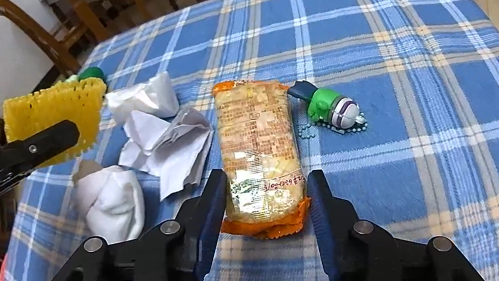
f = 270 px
To fit around the long orange cracker wrapper at [267, 205], the fingers should spread 3.7 centimetres.
The vector from the long orange cracker wrapper at [267, 205] to the blue checked cloth at [463, 154] has a length of 11.3 centimetres.
In this image, the depth of the blue checked cloth at [463, 154] is roughly 12.1 centimetres.
